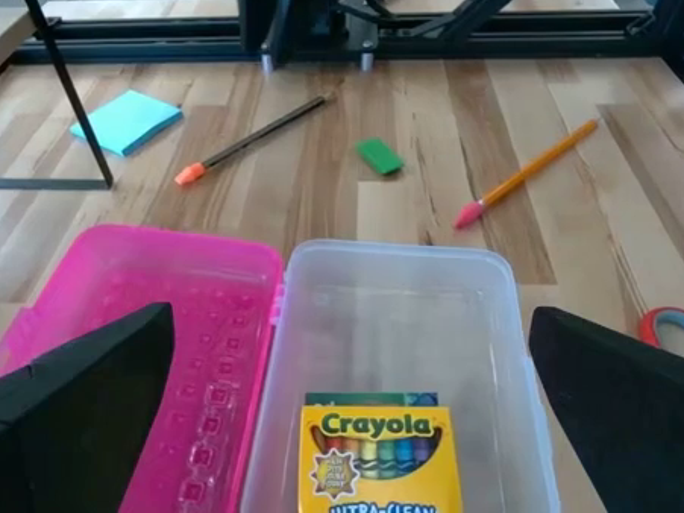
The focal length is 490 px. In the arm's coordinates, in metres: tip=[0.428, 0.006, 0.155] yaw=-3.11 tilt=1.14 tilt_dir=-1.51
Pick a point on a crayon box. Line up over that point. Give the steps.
Crayon box: pixel (378, 453)
Going straight down, the gripper lands: below the image
Offset right in the image ≈ 0.008 m
Offset up in the image ≈ 0.025 m
Image right, in the arm's axes = (cos(yaw), sin(yaw)) = (cos(-3.11), sin(-3.11)) = (-1.000, -0.032)
Image up, in the arm's axes = (-sin(yaw), cos(yaw)) = (0.032, -1.000)
Move = offset right × image right + offset up × image up = 0.008 × (-1.000, -0.032) + 0.025 × (0.032, -1.000) = (-0.007, -0.025) m
Goal = tip + move = (0.428, 0.006) + (-0.007, -0.025) = (0.421, -0.019) m
Length of the move = √((-0.007)² + (-0.025)²) = 0.026 m
Lined up to begin with (within 0.02 m)? 0.026 ≥ 0.02, so no
